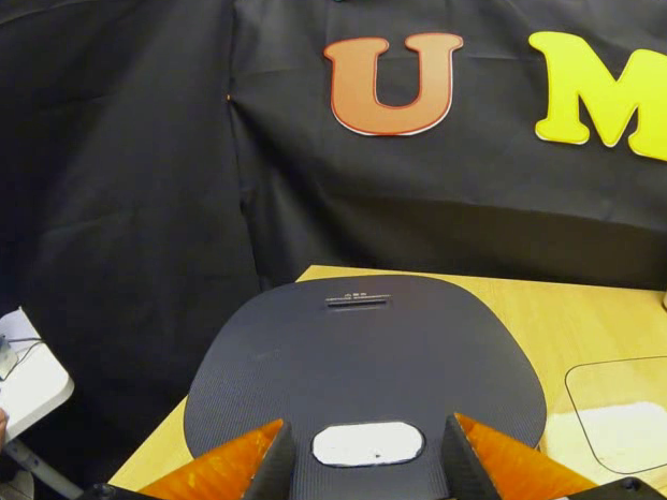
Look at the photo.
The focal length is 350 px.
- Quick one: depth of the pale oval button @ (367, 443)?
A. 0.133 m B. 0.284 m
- A. 0.133 m
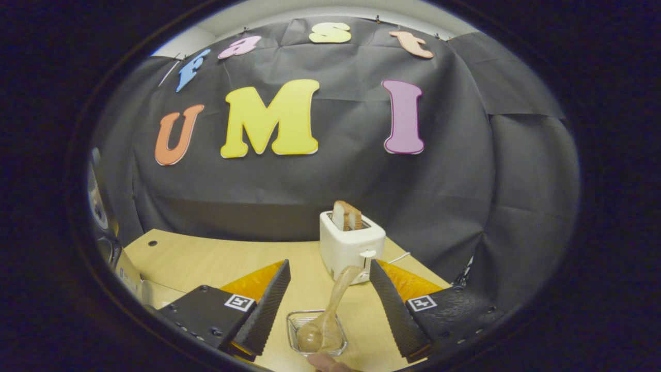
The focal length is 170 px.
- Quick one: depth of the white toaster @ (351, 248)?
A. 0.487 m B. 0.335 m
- B. 0.335 m
